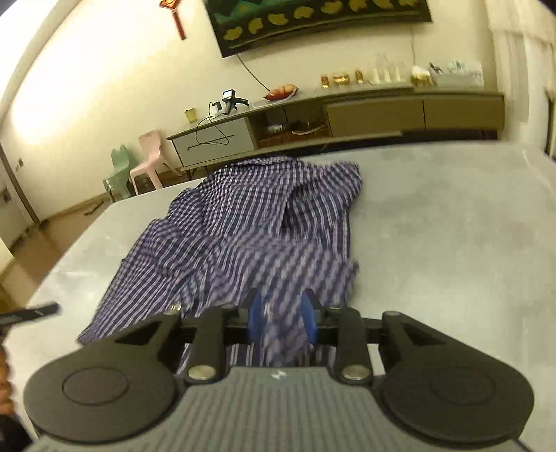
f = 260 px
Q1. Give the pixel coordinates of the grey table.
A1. column 451, row 216

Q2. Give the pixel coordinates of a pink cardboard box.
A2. No pink cardboard box in this image

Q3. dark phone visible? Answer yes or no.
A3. No

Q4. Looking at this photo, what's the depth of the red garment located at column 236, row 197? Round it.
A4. Not in the image

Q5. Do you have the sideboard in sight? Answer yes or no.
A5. Yes

